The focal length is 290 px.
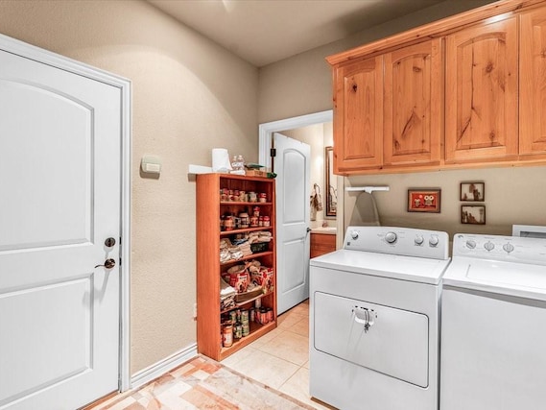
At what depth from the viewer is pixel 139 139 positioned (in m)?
2.02

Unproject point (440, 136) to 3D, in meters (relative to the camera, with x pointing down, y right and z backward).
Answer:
(-0.41, 1.01, -1.73)

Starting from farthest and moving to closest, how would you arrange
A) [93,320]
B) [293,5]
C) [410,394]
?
[293,5] → [93,320] → [410,394]

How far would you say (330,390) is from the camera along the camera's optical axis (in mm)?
1743

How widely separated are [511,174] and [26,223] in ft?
9.22

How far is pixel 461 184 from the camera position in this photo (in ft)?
6.45

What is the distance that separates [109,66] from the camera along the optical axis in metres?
1.87

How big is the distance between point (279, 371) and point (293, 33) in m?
2.71

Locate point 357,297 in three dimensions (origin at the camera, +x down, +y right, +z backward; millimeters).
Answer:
(517, 475, -1626)

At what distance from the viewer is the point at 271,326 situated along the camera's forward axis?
9.28ft

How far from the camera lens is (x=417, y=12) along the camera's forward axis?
85.3 inches

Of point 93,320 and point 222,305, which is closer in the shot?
point 93,320

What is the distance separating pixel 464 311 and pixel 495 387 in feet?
1.09

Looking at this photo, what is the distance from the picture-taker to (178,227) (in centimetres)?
228

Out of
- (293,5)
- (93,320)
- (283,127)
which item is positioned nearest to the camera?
(93,320)

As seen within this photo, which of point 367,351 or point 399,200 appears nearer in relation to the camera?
point 367,351

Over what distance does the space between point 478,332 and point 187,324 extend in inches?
77.0

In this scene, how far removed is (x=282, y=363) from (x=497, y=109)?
2194mm

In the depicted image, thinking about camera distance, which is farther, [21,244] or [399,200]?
[399,200]

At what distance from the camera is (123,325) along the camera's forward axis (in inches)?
75.6

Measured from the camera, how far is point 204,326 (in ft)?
7.77

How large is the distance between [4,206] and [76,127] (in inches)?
21.8

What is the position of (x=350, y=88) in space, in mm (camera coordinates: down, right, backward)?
(-828, 556, -2070)
